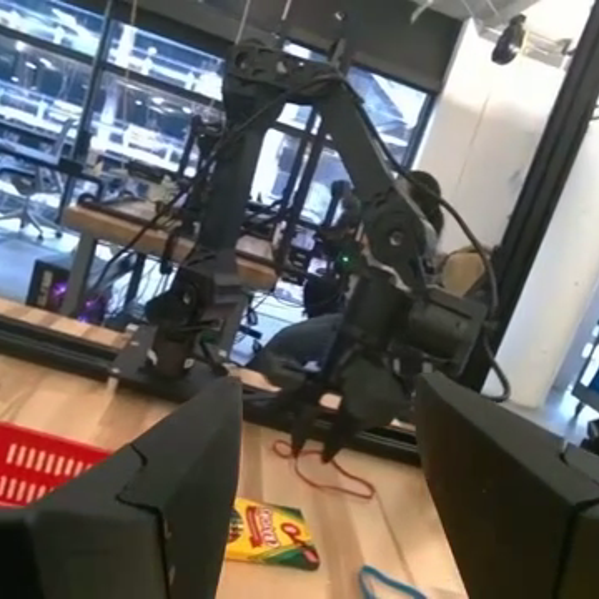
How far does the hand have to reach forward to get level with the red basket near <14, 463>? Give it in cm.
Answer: 23.0 cm
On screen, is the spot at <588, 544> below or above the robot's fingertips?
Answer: below
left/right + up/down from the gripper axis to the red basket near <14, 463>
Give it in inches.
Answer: left: 8.2 in / down: 7.3 in
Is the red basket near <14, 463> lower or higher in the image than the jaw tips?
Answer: lower
